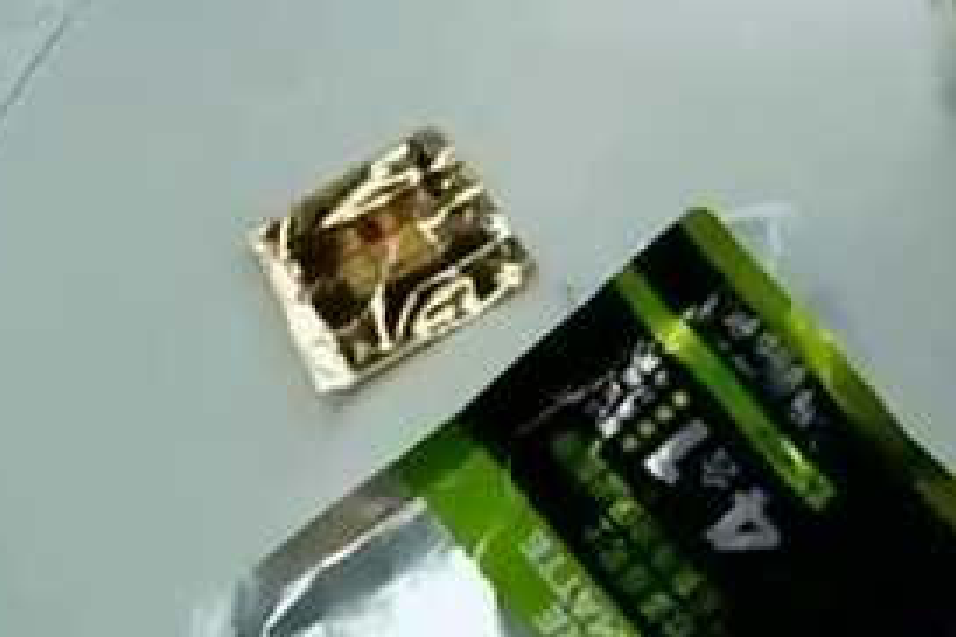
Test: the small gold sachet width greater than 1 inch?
yes
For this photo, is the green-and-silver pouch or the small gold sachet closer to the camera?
the green-and-silver pouch
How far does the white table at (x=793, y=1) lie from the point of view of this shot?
~8.7 inches
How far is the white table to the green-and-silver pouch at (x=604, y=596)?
~8.0 inches
